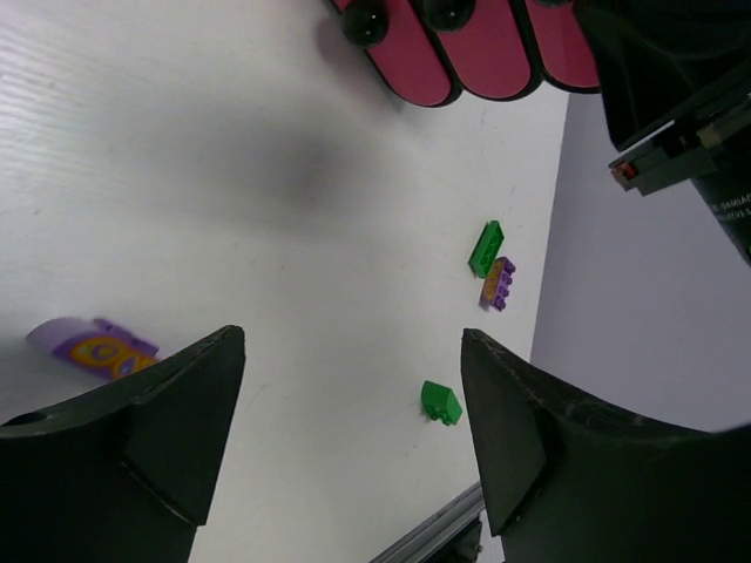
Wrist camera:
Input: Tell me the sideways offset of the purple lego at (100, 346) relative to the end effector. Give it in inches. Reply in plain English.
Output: Measured sideways from the fingers, the position of the purple lego at (100, 346) is 4.3 inches to the left.
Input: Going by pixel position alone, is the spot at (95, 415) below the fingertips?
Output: Yes.
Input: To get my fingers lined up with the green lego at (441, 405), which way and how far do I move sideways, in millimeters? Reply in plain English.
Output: The left/right displacement of the green lego at (441, 405) relative to the tool tip is 82 millimeters to the right.
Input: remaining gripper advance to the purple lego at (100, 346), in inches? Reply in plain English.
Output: Only counting the approach direction, the purple lego at (100, 346) is forward of the fingertip plane by 0.9 inches.
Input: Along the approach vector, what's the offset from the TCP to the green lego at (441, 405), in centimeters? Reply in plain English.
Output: Depth-wise, along the approach, the green lego at (441, 405) lies in front of the fingers by 12.5 centimeters.
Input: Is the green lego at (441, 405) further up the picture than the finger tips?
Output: No.
